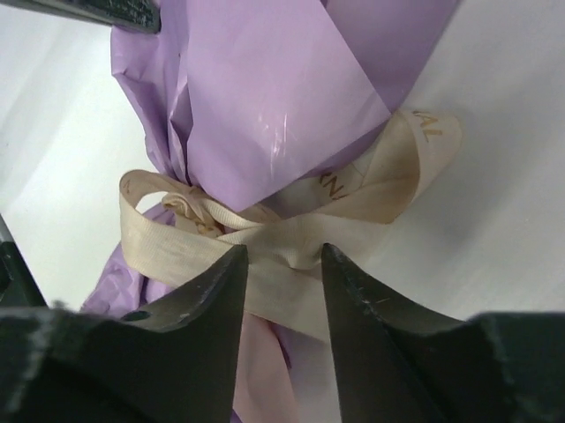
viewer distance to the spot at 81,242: 27.6 centimetres
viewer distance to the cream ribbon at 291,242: 14.5 centimetres
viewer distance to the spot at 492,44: 16.2 centimetres
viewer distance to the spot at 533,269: 14.1 centimetres
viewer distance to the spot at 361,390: 7.6 centimetres
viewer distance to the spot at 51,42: 35.1 centimetres
